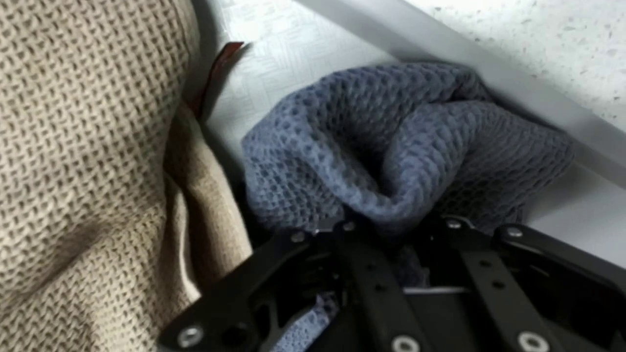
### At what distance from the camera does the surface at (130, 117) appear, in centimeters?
around 13.9 cm

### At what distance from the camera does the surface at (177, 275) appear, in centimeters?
around 17.5 cm

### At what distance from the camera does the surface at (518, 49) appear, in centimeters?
around 16.1 cm

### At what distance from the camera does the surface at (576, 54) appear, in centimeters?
around 15.9 cm

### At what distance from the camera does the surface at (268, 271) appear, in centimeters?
around 10.2 cm

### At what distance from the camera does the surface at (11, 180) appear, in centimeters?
around 13.5 cm

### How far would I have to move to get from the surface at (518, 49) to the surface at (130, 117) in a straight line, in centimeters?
around 16.8 cm

